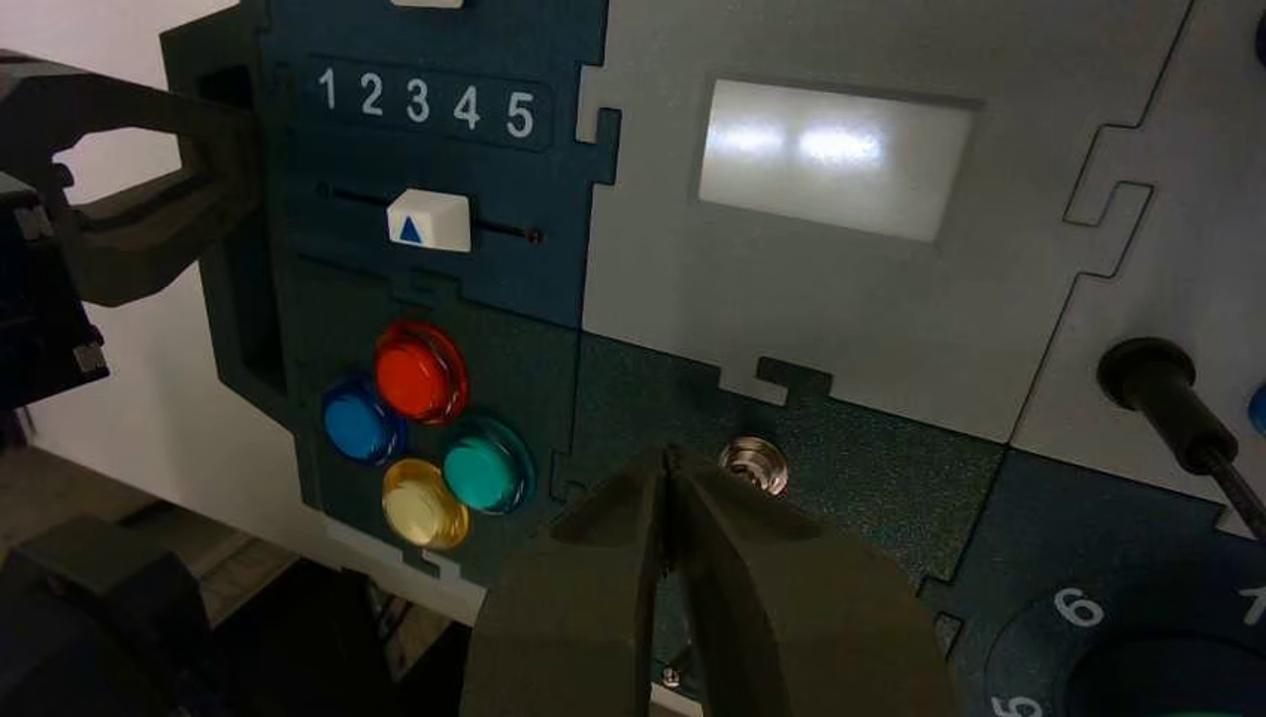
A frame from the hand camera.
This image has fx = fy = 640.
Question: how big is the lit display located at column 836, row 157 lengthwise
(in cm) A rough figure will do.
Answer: 5 cm.

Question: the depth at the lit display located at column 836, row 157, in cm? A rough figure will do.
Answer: 13 cm.

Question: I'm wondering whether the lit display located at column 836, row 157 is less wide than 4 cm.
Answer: Yes.

